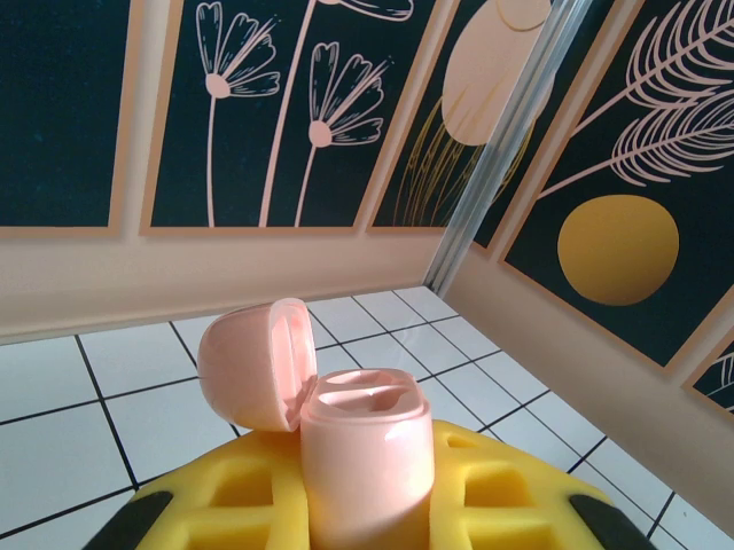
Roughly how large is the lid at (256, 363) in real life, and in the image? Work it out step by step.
True span ≈ 2.0 cm
Edge pixels: (249, 308), (266, 430)
Span in the image = √((266 − 249)² + (430 − 308)²) = 123 px
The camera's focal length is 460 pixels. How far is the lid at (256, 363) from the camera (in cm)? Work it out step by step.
Depth = focal length × true span / span in the image = 460 × 2.0 / 123 = 7.5 cm
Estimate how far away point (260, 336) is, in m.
0.071
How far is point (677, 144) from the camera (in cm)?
64.3
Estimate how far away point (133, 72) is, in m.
0.412
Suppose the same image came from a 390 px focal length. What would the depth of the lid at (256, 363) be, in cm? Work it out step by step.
Depth = focal length × true span / span in the image = 390 × 2.0 / 123 = 6.3 cm
